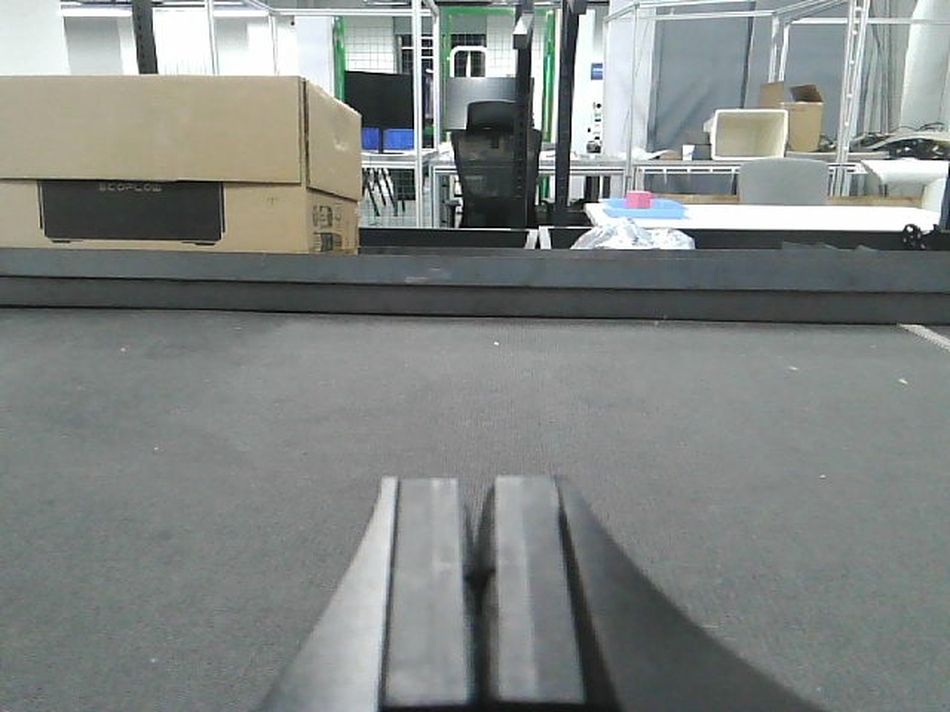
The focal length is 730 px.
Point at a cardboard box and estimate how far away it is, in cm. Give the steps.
Position in the image: (215, 163)
Edge pixels: (181, 76), (181, 248)
Span in pixels = 248 − 76 = 172 px
Physical span ≈ 21.4 cm
Depth = focal length × physical span ÷ span in pixels = 730 × 21.4 ÷ 172 = 90.8 cm
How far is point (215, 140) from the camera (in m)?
0.924
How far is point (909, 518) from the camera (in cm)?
45.4
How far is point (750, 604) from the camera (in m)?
0.373
